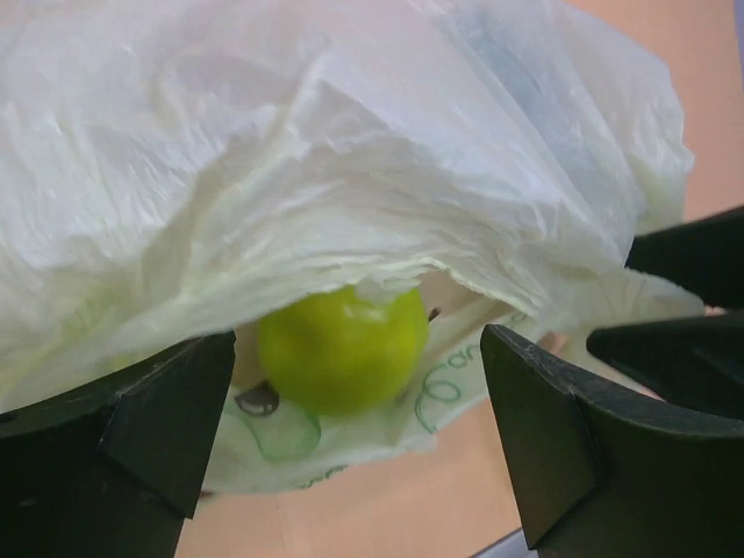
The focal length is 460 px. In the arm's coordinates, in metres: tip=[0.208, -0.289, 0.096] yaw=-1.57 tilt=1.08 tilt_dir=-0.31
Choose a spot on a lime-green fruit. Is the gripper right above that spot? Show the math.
Lime-green fruit: at (342, 348)
Going straight down, the gripper lands at: (321, 335)
Gap right in the image ~ 0.008 m
Gap up in the image ~ -0.005 m
Image right, in the arm's axes = (cos(yaw), sin(yaw)) = (cos(-1.57), sin(-1.57)) = (0.001, -1.000)
Image up, in the arm's axes = (-sin(yaw), cos(yaw)) = (1.000, 0.001)
Move = gap right * image right + gap up * image up = 0.008 * (0.001, -1.000) + (-0.005) * (1.000, 0.001) = (-0.005, -0.008) m
New position = tip + move = (0.208, -0.289) + (-0.005, -0.008) = (0.203, -0.297) m
Length of the move = sqrt((-0.005)**2 + (-0.008)**2) = 0.009 m
Lined up (within 0.02 m)? 0.009 < 0.02, so yes
